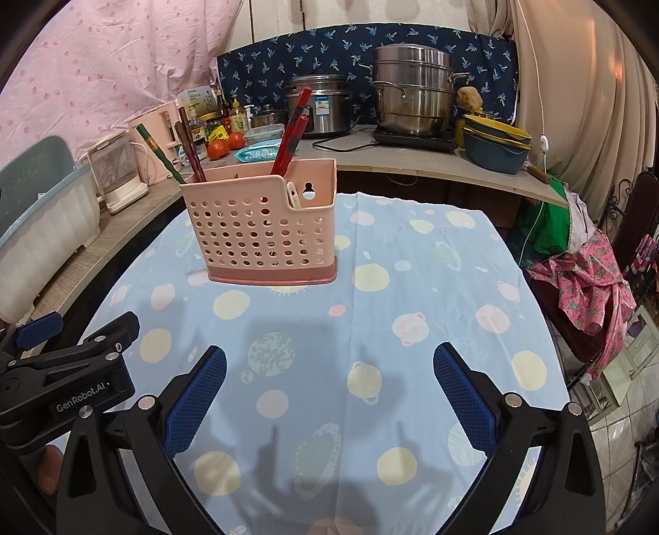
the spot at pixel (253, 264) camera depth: 0.31 metres
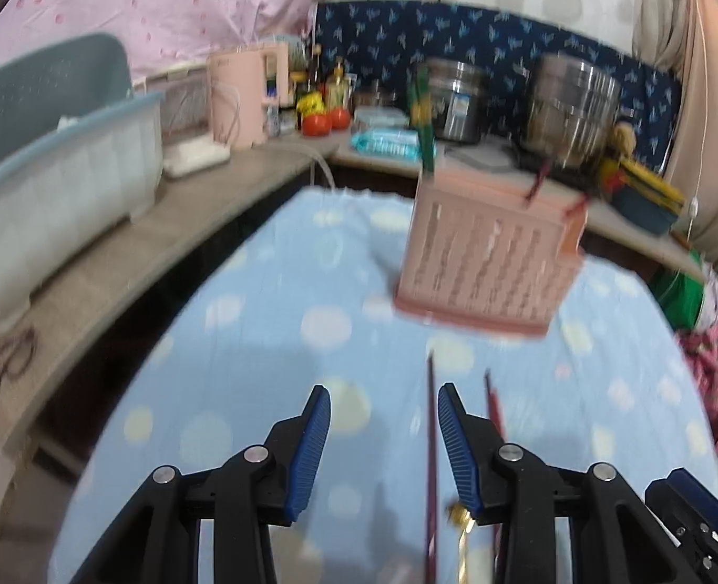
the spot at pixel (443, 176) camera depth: 0.30 metres
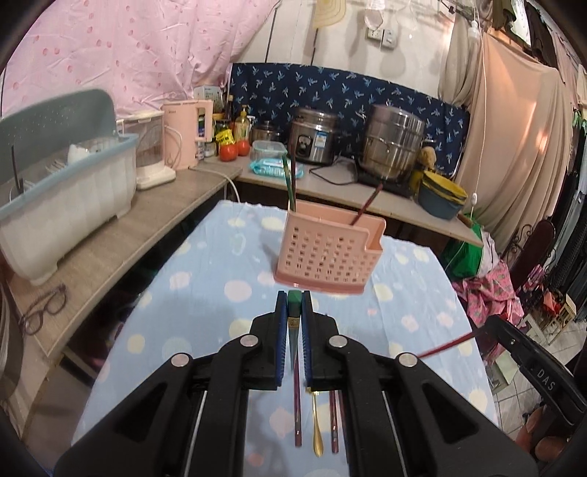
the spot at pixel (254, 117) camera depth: 1.19 metres
